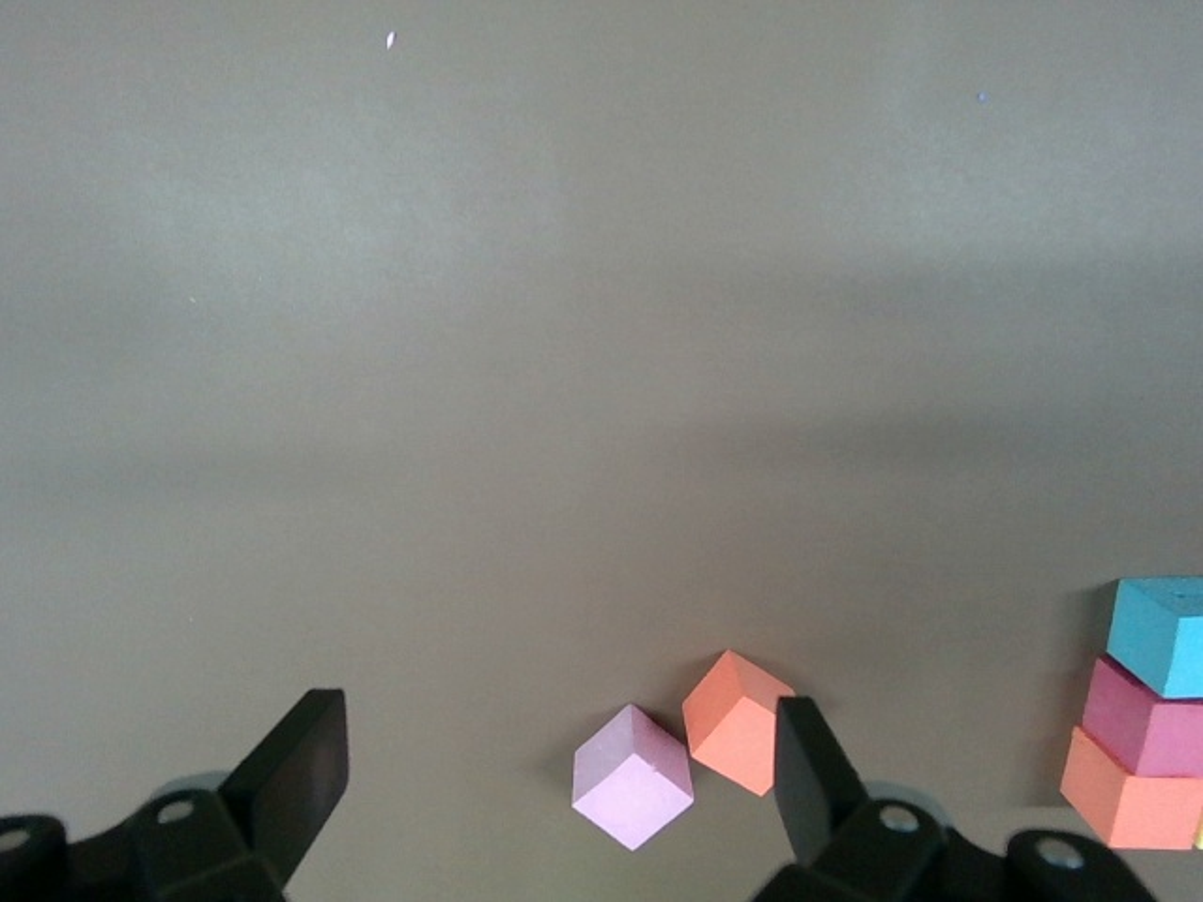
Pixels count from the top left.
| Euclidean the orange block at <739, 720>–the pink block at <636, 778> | 84 mm. |
